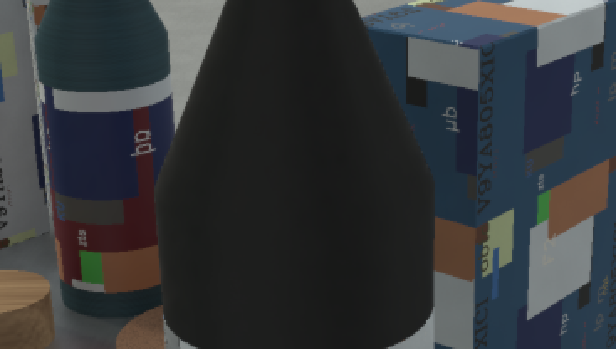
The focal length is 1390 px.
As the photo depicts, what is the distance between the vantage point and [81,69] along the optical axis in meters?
0.690

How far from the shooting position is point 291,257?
1.135ft

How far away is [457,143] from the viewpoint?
0.461 m

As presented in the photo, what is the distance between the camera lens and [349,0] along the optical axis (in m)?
0.358

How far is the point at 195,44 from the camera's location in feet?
4.189

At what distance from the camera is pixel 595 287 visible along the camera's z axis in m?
0.542

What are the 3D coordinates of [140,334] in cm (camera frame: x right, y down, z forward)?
(-8.5, 8.1, 70.6)

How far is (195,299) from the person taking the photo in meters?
0.361

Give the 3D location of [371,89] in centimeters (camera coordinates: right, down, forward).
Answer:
(1.6, -2.2, 35.6)

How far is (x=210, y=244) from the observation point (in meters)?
0.352

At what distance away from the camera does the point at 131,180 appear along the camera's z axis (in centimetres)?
71.2

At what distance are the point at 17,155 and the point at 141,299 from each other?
143 mm

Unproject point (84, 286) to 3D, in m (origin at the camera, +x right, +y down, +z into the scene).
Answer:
(-0.117, 0.059, 0.733)
